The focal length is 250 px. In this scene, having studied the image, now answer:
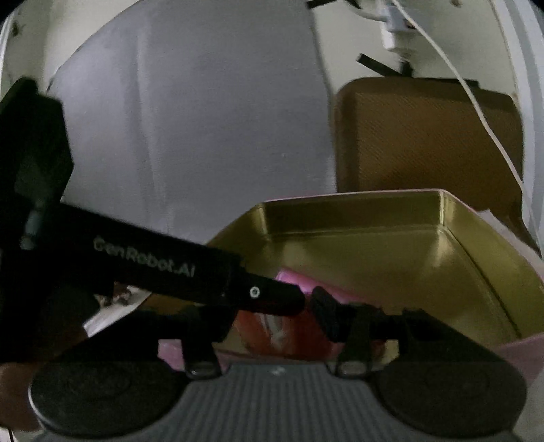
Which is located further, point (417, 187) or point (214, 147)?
point (214, 147)

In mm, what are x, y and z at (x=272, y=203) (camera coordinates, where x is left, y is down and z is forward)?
(9, -51, 396)

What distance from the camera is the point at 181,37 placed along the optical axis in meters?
0.34

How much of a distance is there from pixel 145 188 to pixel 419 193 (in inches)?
20.07

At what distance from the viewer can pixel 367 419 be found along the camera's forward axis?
38 mm

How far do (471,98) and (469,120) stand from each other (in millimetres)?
106

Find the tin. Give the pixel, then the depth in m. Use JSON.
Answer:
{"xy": [357, 218], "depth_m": 0.372}

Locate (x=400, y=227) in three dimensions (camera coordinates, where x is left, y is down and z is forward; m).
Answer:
(-0.187, -0.013, 0.358)

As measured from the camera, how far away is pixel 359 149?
1.143ft

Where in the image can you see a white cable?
(482, 119)

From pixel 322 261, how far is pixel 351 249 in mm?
49

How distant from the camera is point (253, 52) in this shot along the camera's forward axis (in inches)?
13.11

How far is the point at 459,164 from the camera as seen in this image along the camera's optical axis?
1.046ft

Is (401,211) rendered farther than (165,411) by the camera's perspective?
Yes

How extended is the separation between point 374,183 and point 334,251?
124 mm

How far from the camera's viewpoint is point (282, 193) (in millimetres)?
417

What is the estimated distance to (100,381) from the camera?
0.04 m

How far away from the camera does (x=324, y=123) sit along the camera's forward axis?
36.0 cm
